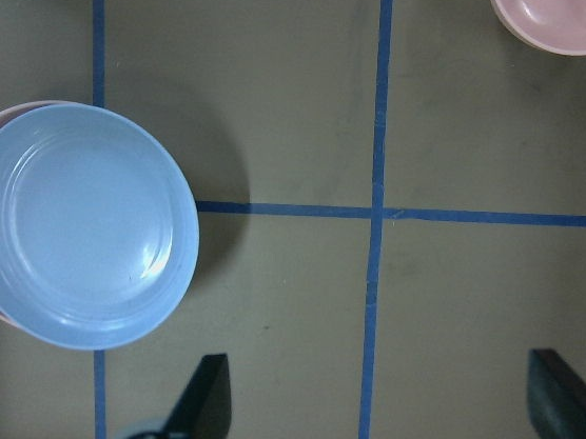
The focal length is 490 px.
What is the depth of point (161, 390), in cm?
45.3
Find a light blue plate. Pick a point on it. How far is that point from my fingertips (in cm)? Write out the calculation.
Where the fingertips would meet: at (375, 362), depth ≈ 16.0 cm
Light blue plate: at (99, 227), depth ≈ 43.1 cm
Ahead = object depth - fingertip depth = 43.1 - 16.0 = 27.1 cm
Right of the fingertips ≈ -22.3 cm
Down from the fingertips ≈ -2.1 cm
Straight-line distance = √(ahead² + right² + down²) = √(27.1² + (-22.3)² + (-2.1)²) = 35.2 cm
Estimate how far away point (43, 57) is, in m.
0.421
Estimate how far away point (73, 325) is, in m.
0.422
